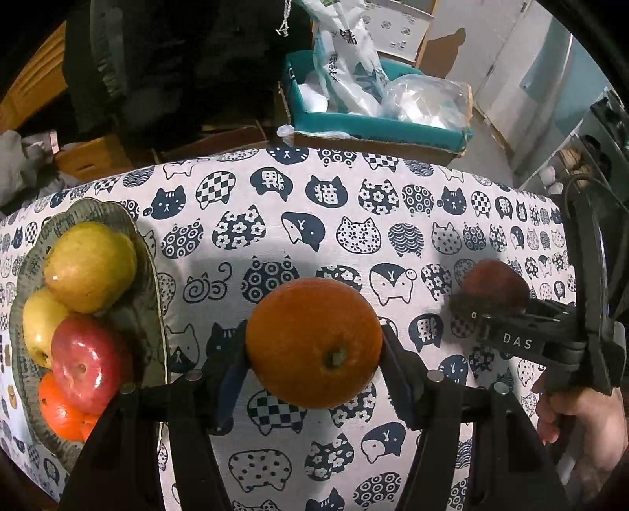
When you look at this picture and think about how far things are from the camera, which would you say is nearer, the teal cardboard box seen at (374, 132) or the cat-print tablecloth seen at (354, 220)?
=> The cat-print tablecloth is closer to the camera.
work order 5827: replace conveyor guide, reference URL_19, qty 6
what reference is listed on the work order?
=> the reference listed is URL_19.
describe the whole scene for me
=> a dark gripper reaches over a table covered in a white cloth with cat drawings, with an orange between its jaws. a bowl of fruit sits on the left, and a hand holds a second dark device on the right. behind the table there's a teal box with plastic bags in it, and some shelving off to the right.
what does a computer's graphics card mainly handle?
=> rendering images and video
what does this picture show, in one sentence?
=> it's a wide-angle view from a gripper over an orange on a patterned tablecloth, with a fruit bowl to the left and someone's hand holding another device to the right.
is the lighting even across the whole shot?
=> no, the middle is brightly lit while the edges and the upper left fall into dark shadow.
Which object has the greater depth, point (338, 240) or point (118, 374)?
=> Point (338, 240) is more distant.
what is distance between point (333, 410) and the teal cardboard box seen at (374, 132)
=> That's roughly 37.5cm.
